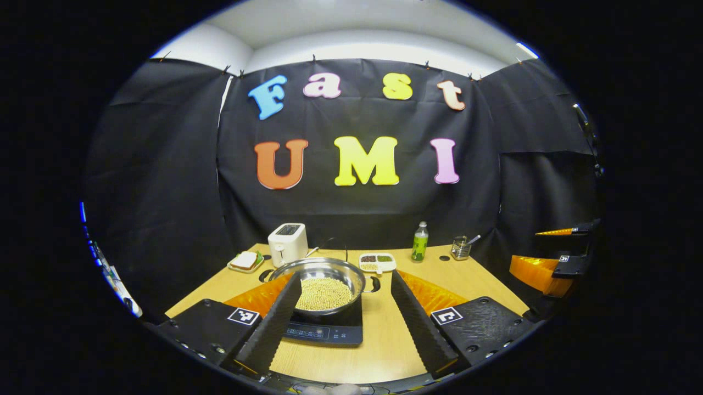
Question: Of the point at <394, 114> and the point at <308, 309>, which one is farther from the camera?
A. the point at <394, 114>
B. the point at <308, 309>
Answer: A.

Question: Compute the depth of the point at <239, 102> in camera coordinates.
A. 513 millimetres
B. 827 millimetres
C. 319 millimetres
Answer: B.

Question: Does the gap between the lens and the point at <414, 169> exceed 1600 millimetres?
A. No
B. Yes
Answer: A.

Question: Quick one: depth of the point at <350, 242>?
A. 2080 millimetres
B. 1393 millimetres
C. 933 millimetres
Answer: C.

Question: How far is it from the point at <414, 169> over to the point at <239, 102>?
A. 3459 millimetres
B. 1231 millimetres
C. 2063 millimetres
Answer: B.

